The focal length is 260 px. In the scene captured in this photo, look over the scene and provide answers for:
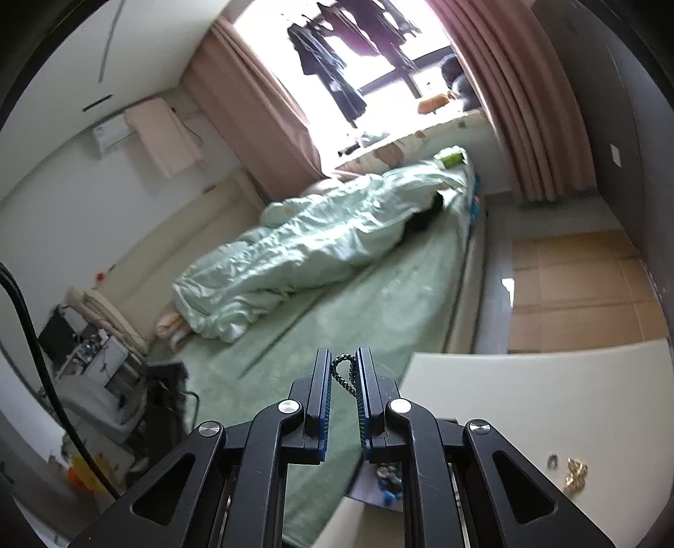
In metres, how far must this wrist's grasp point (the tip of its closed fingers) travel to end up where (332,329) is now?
0.46

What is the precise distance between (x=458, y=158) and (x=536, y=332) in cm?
84.6

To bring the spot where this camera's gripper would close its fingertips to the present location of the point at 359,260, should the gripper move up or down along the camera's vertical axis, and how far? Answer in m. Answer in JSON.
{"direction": "up", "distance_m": 0.120}

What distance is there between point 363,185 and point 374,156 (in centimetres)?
62.1

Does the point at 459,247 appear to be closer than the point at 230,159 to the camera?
Yes

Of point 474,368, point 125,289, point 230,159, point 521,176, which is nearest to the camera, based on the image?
point 474,368

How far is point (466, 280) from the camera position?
735 millimetres

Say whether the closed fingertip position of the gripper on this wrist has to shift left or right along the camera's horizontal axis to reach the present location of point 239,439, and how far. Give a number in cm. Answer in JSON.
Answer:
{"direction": "left", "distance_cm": 3.3}

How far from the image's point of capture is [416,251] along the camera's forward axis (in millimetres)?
666

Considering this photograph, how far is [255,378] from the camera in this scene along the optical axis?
584 millimetres

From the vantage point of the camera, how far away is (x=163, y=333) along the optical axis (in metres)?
1.11

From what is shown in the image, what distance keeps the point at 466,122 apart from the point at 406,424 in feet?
5.42

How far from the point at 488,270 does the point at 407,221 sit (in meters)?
0.61

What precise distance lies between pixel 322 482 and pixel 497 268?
1127 mm

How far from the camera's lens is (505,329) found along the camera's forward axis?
2.619 ft

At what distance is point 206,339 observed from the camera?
3.331 feet

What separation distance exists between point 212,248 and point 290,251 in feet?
4.72

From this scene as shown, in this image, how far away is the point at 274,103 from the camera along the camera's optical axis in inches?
58.85

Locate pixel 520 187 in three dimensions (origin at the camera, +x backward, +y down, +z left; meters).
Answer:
(-1.148, -0.592, -1.037)

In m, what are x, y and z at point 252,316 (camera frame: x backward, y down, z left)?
(-0.872, 0.091, 0.307)

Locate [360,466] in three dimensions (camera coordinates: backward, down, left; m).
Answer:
(-0.247, 0.201, -0.023)

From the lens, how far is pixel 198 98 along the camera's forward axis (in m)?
1.71

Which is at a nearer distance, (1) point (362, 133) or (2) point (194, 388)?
(2) point (194, 388)

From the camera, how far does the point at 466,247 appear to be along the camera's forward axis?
0.80 metres

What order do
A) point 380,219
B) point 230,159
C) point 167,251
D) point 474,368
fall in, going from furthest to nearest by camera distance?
point 230,159 > point 167,251 > point 380,219 > point 474,368

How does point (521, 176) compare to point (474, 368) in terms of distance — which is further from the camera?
point (521, 176)

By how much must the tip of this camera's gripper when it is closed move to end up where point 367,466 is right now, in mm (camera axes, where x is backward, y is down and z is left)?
(-124, 170, -31)
